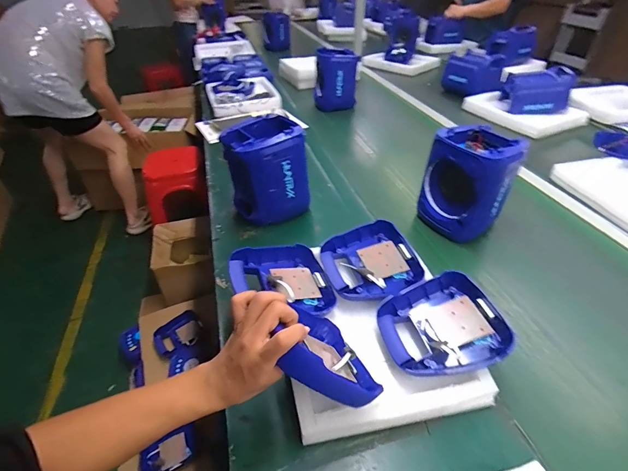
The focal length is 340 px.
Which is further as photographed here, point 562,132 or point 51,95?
point 51,95

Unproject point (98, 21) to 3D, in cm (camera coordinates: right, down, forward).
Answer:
(-96.0, -95.4, 151.9)

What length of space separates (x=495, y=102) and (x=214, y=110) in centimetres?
119.4

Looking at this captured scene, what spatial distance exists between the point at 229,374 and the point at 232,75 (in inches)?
67.07

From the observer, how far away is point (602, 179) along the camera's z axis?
38.95 inches

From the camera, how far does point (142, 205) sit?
6.581 ft

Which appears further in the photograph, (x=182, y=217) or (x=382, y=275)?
(x=182, y=217)

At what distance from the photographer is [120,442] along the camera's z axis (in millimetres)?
392

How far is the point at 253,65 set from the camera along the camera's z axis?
6.466 ft

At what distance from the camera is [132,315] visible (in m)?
1.478

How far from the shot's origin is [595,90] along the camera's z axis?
4.882 feet

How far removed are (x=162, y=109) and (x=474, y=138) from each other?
2.082 metres

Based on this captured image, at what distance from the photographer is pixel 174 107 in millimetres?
2248

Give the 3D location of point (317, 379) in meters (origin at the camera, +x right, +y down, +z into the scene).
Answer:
(0.004, 0.175, 0.415)

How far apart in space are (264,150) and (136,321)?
110.6 centimetres

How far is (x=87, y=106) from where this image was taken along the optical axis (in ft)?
4.962

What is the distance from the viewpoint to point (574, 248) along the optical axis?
0.861 m

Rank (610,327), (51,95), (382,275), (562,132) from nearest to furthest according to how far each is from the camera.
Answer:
1. (382,275)
2. (610,327)
3. (562,132)
4. (51,95)

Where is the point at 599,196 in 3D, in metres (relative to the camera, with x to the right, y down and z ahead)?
(0.781, -0.107, 0.934)

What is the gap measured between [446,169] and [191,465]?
1.073 m

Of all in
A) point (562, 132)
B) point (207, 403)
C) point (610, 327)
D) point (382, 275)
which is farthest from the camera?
point (562, 132)

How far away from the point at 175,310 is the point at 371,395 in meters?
1.205
